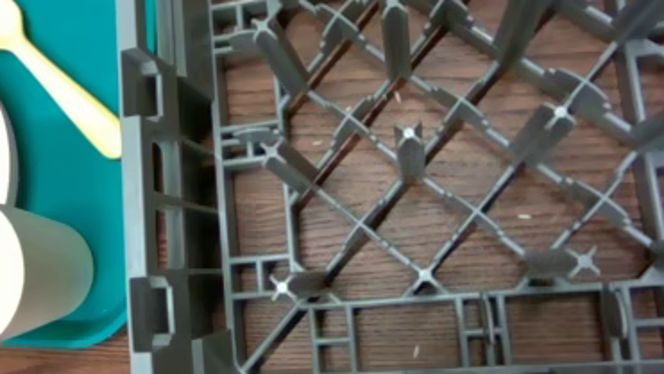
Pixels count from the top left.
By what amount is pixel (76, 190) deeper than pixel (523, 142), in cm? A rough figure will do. 7
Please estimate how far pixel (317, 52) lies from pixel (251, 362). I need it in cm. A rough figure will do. 17
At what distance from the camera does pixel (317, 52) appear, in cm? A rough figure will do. 32
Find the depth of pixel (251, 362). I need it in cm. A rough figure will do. 30
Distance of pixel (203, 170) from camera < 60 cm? Yes
